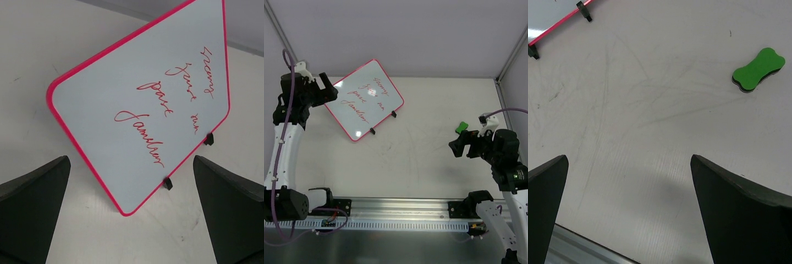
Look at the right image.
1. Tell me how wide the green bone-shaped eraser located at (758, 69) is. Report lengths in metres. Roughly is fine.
Somewhere near 0.03 m.
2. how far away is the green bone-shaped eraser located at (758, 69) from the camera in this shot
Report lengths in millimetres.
329 mm or so.
